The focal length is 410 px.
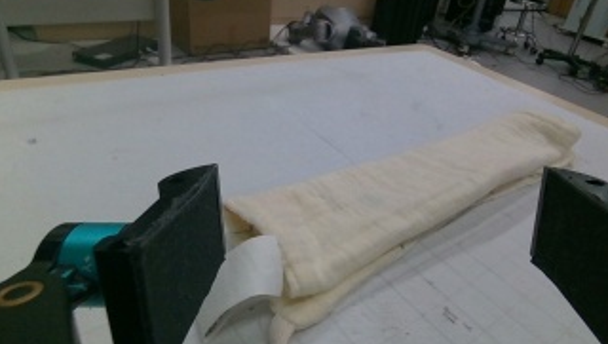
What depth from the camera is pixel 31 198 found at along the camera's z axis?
0.800ft

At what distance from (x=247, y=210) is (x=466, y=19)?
12.361ft

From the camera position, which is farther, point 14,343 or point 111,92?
point 111,92

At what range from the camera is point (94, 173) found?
0.269m

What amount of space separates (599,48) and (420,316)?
4.137m

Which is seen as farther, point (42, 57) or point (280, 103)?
point (42, 57)

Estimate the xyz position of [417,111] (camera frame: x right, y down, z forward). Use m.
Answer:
(0.116, -0.062, 0.414)

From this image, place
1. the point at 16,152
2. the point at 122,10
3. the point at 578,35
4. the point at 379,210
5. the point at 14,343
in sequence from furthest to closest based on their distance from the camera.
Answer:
the point at 578,35 > the point at 122,10 > the point at 16,152 > the point at 379,210 > the point at 14,343

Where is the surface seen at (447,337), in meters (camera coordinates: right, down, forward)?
(0.067, 0.078, 0.188)

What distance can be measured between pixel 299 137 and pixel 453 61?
36.3cm

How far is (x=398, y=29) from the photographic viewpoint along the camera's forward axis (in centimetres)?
154.0

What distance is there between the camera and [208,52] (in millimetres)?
2413

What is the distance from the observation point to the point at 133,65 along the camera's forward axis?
2146 mm

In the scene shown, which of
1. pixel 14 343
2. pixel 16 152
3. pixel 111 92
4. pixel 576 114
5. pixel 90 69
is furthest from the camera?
pixel 90 69

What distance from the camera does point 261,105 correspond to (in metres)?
0.382

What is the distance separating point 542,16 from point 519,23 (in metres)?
0.535

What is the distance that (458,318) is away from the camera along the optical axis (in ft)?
0.649

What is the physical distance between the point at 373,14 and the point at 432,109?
290.0 centimetres

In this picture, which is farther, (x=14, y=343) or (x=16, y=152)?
(x=16, y=152)

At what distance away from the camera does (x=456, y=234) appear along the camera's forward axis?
9.91 inches

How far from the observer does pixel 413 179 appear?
0.261m

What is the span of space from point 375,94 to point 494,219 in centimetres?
21.3

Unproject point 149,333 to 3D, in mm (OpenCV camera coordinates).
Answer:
(-25, 26, 70)
